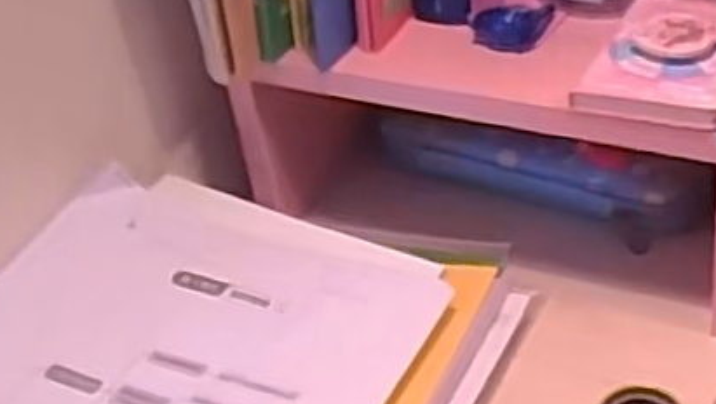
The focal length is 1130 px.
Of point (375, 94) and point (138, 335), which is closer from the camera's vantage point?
point (138, 335)

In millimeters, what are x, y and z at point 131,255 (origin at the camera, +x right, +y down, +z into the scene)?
(-116, 28, 604)

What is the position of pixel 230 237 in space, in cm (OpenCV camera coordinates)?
(-6.7, 1.9, 61.2)

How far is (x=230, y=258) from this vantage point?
601mm

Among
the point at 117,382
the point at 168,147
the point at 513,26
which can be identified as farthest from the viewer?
the point at 168,147

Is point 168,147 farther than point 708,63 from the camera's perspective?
Yes

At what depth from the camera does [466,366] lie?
55.0 centimetres

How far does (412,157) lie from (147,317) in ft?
0.74

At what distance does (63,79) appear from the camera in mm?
624

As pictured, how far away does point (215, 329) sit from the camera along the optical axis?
0.56 m

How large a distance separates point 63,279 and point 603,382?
0.28m

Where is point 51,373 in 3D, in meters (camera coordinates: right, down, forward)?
(-0.143, 0.081, 0.548)

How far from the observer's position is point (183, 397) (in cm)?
52.8

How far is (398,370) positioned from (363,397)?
0.080 ft

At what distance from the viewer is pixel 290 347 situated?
0.55m

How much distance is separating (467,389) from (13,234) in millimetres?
255

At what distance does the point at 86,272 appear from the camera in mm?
596

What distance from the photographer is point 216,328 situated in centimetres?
56.3

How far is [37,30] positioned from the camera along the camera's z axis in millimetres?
600

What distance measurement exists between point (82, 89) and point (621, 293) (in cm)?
32.5

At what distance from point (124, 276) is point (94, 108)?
10.6 cm

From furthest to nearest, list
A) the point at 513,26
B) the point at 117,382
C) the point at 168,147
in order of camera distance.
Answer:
the point at 168,147 → the point at 513,26 → the point at 117,382
